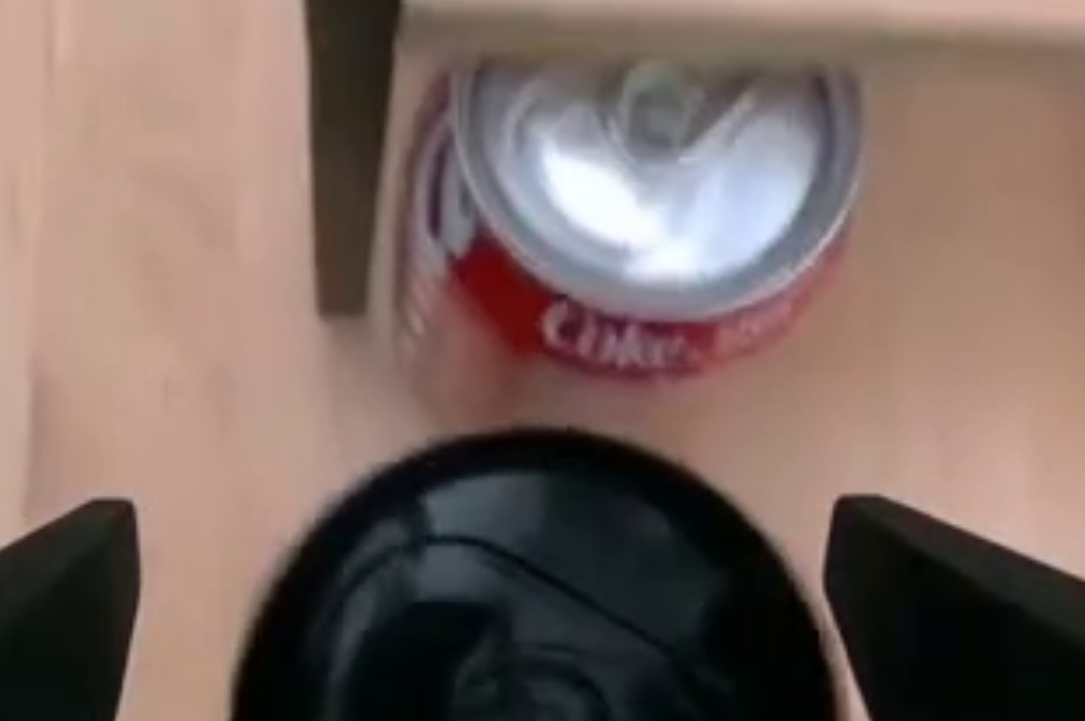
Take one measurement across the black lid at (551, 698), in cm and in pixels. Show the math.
Actual span: about 5.3 cm
Edge pixels: (236, 698), (831, 698)
Span in the image = 831 - 236 = 595 px
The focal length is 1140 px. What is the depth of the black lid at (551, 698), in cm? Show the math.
Distance = focal length * actual span / span in the image = 1140 * 5.3 / 595 = 10.2 cm
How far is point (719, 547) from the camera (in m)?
0.104
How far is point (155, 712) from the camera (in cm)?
24.6
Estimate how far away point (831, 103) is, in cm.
14.7
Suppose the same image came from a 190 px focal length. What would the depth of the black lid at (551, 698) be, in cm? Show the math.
Distance = focal length * actual span / span in the image = 190 * 5.3 / 595 = 1.7 cm
